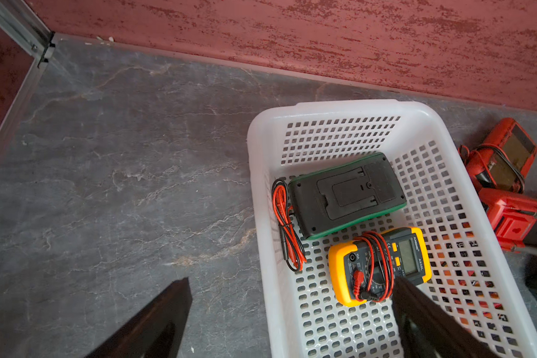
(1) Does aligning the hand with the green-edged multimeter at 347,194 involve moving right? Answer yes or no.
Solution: yes
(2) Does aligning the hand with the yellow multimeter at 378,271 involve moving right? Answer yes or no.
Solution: yes
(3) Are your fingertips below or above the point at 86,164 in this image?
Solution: below
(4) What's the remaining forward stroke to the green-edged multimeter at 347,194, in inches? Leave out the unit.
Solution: 7.1
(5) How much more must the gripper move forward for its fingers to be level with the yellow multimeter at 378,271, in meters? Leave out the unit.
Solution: 0.109
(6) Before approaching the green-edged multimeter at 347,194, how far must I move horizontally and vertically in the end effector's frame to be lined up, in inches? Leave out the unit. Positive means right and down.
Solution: 3.2, 2.8
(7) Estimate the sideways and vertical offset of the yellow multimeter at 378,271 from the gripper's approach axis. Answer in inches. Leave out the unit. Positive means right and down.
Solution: 4.1, 4.9
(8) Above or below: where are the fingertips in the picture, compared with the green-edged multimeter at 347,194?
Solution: below
